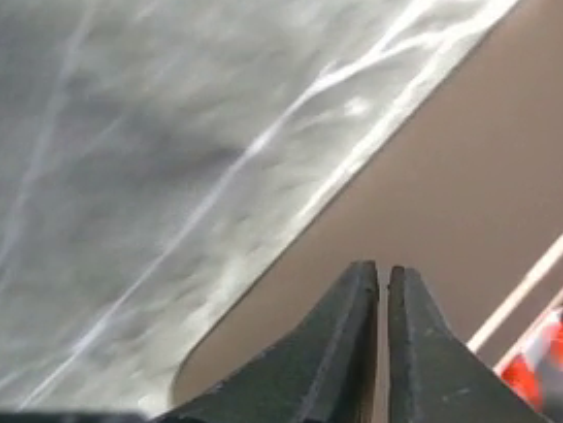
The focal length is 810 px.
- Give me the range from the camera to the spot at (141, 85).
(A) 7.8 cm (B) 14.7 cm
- B
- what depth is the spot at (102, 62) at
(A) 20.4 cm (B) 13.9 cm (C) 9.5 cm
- B
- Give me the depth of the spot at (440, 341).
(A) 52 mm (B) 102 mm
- B
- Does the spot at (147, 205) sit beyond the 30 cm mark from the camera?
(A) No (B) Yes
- A
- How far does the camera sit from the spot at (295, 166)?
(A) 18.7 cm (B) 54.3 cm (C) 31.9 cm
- A
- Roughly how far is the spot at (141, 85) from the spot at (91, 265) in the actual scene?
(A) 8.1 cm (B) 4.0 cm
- B
